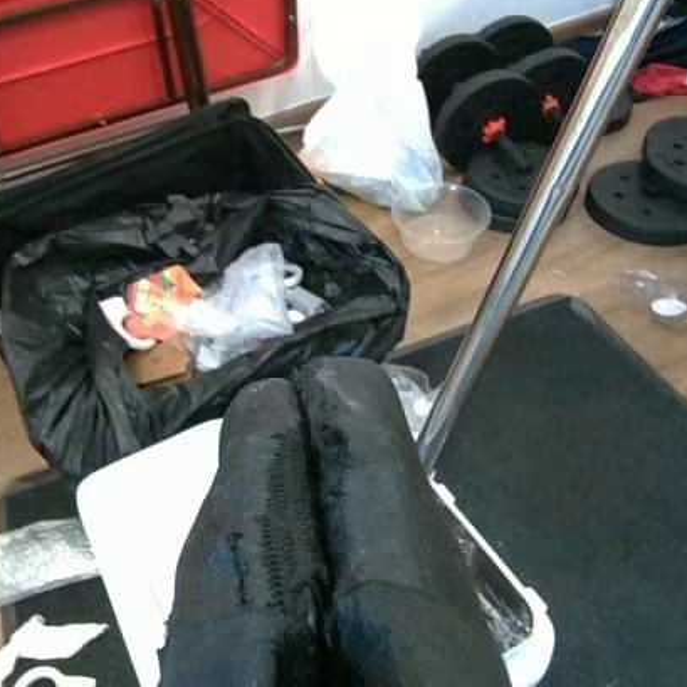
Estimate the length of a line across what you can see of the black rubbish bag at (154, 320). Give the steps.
True size ≈ 49.0 cm
Opposite edges: (11, 377), (372, 234)
Size in pixels = √((372 - 11)² + (377 - 234)²) = 388 px
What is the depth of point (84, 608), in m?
0.810
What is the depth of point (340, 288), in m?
0.943
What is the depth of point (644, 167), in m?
1.265
